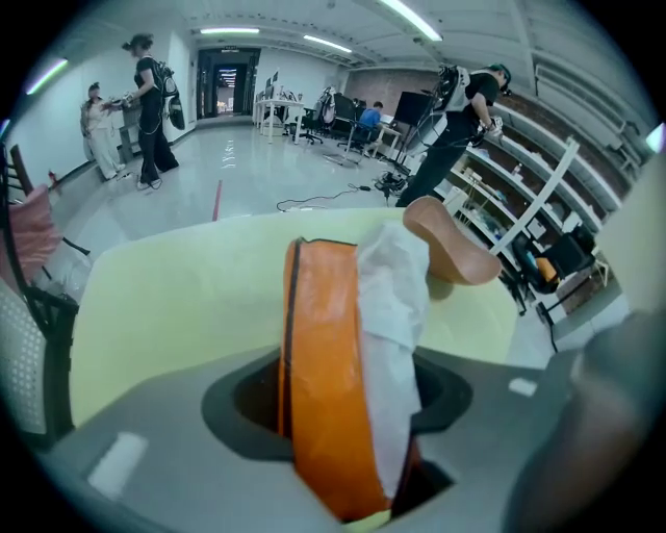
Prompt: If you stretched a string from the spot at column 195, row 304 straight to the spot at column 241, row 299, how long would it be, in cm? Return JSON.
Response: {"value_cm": 6.1}

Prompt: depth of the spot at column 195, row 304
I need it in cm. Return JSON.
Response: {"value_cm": 15.0}

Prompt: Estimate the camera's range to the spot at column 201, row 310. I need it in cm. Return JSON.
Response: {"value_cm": 14.8}

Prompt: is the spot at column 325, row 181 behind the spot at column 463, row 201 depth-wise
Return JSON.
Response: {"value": false}

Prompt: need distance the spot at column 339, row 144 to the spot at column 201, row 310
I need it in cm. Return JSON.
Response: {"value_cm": 414.3}

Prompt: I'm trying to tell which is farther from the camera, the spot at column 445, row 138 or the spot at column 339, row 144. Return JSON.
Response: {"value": "spot at column 339, row 144"}

